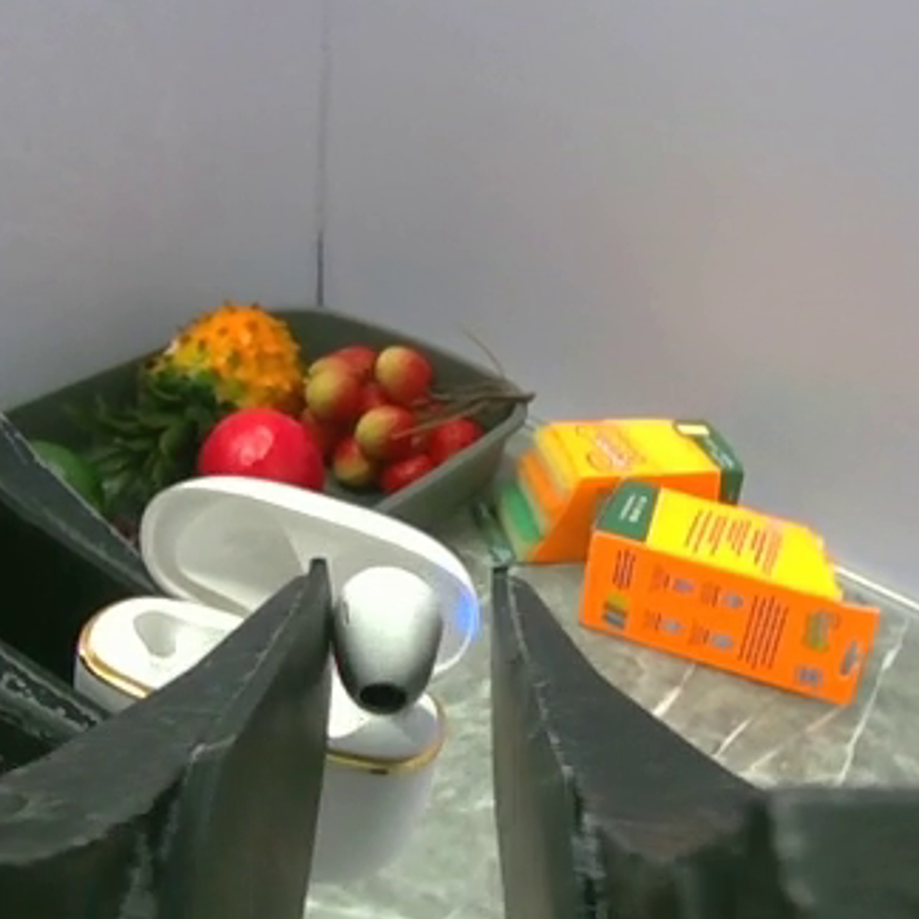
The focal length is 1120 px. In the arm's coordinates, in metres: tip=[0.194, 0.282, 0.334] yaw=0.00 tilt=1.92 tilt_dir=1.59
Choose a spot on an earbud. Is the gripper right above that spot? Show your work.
Earbud: pixel (390, 636)
Where the gripper would land: (400, 703)
Offset right in the image ≈ -0.001 m
Offset up in the image ≈ -0.016 m (measured in the arm's xy plane; from this camera angle, the point appears above the landing spot)
Image right, in the arm's axes = (cos(yaw), sin(yaw)) = (cos(0.00), sin(0.00)) = (1.000, 0.000)
Image up, in the arm's axes = (-sin(yaw), cos(yaw)) = (0.000, 1.000)
Move = offset right × image right + offset up × image up = -0.001 × (1.000, 0.000) + (-0.016) × (0.000, 1.000) = (-0.001, -0.016) m
Goal = tip + move = (0.194, 0.282) + (-0.001, -0.016) = (0.193, 0.266) m
Length of the move = √((-0.001)² + (-0.016)²) = 0.016 m
Lined up (within 0.02 m)? 0.016 < 0.02, so yes
